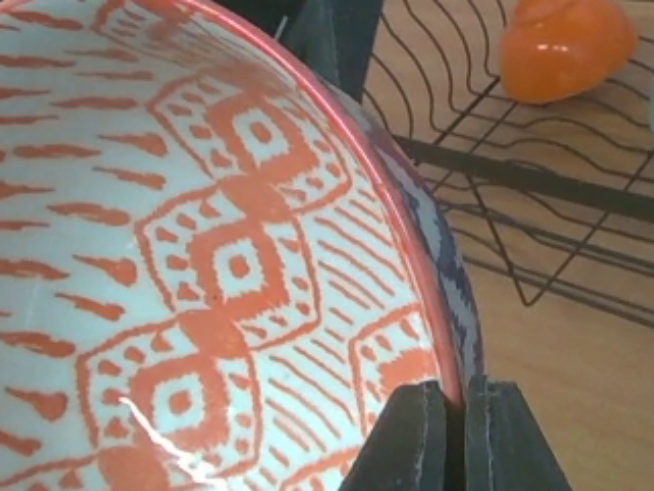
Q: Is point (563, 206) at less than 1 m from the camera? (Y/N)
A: Y
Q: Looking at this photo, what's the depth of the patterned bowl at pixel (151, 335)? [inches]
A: Roughly 6.5 in from the viewpoint.
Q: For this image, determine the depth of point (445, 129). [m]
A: I'd say 0.667 m.
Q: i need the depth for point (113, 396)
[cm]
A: Roughly 16.6 cm.
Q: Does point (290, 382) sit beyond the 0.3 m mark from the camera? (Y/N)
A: N
